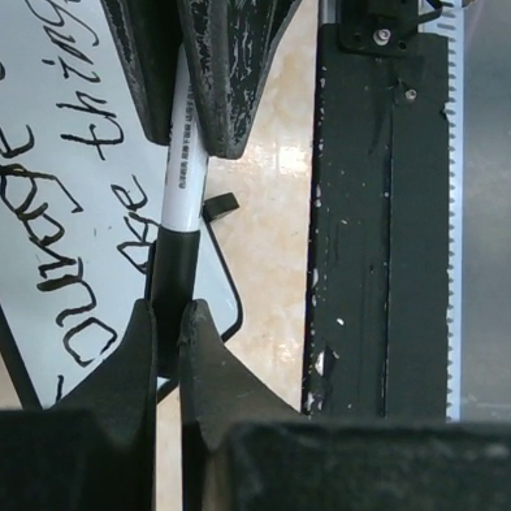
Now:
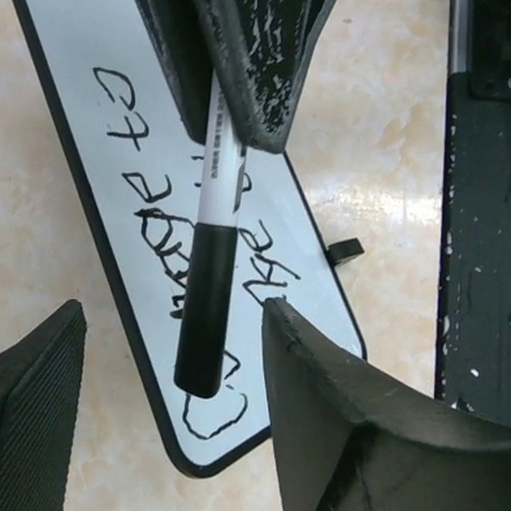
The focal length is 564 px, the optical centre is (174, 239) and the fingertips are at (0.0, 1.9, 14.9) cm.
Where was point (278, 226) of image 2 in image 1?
[153, 182]
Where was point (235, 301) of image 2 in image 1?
[108, 262]
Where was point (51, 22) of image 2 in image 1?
out of view
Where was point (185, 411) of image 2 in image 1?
[59, 386]
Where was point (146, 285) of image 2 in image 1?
[5, 250]
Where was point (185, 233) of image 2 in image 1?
[52, 193]
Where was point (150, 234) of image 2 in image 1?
[10, 195]
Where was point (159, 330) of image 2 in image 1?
[22, 301]
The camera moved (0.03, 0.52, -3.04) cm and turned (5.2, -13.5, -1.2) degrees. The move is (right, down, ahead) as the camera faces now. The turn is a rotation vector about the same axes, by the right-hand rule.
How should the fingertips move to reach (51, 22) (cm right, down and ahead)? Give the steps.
In image 1: out of view, so can't triangulate
Depth by eye ~ 29.7 cm
Right of the camera = (x - centre x) * depth / focal length = (51 - 174) * 29.7 / 564 = -6.5 cm
Down from the camera = (y - centre y) * depth / focal length = (22 - 239) * 29.7 / 564 = -11.4 cm
From the fingertips = (right, down, depth) - fingertips = (-6.5, -11.4, 29.7) - (0.0, 1.9, 14.9) = (-6.5, -13.3, 14.8) cm
Between the fingers? no
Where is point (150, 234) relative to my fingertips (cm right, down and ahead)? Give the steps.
In image 1: (10, 195)
Lens distortion: small
Corrected for the turn = (10, 195) rotated by (-5.2, 13.5, 1.2) degrees = (148, 245)
Shift in y = 245 - 234 = 11 px
Pixels from centre = 245 - 239 = 6 px
Depth = (focal length * move down - pixels from centre * move ahead) / shift = (564 * 0.52 - 6 * (-3.04)) / 11 = (293.28 - (-18.24)) / 11 = 311.52 / 11 = 28.3 cm
Right of the camera = (x - centre x) * depth / focal length = (150 - 174) * 28.3 / 564 = -1.2 cm
Down from the camera = (y - centre y) * depth / focal length = (234 - 239) * 28.3 / 564 = -0.3 cm
From the fingertips = (right, down, depth) - fingertips = (-1.2, -0.3, 28.3) - (0.0, 1.9, 14.9) = (-1.2, -2.2, 13.4) cm
Between the fingers? no
